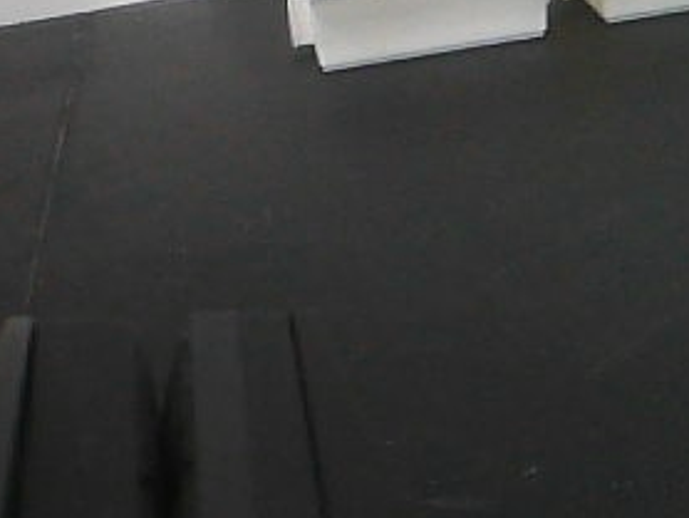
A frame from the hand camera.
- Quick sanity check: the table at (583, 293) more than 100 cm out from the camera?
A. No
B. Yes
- A. No
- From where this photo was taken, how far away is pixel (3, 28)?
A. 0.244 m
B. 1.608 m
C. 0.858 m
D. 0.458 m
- C. 0.858 m
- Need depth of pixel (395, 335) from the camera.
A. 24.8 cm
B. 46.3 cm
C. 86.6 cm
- B. 46.3 cm
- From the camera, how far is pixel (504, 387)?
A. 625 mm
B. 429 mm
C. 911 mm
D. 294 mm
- B. 429 mm
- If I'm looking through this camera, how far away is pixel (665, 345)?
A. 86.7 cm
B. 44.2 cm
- B. 44.2 cm
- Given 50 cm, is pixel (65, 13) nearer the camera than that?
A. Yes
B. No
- B. No
